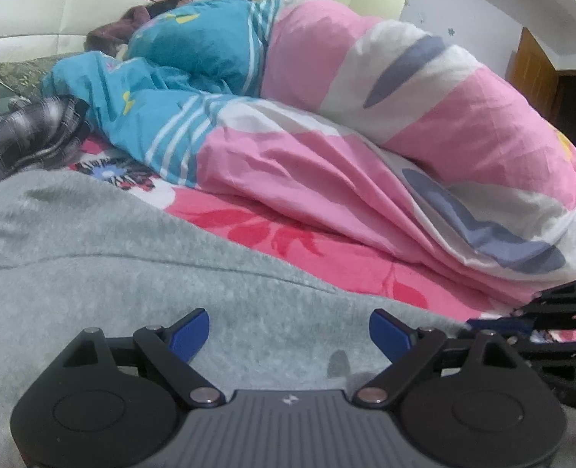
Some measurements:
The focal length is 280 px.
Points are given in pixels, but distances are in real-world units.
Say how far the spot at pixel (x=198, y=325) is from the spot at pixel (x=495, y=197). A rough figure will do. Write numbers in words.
three hundred twenty-three millimetres
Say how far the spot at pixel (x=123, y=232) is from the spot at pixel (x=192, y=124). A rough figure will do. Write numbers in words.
two hundred fifteen millimetres
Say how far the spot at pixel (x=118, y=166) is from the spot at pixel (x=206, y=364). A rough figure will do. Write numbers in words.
three hundred four millimetres
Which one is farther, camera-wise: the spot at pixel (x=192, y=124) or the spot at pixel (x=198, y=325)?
the spot at pixel (x=192, y=124)
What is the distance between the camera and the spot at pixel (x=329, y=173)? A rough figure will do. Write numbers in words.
three hundred nine millimetres
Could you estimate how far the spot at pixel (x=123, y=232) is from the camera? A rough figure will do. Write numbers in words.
one hundred seventy-nine millimetres
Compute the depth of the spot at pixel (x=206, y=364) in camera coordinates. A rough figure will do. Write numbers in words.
one hundred twenty-one millimetres
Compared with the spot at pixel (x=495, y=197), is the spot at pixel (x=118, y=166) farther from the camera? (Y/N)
Y
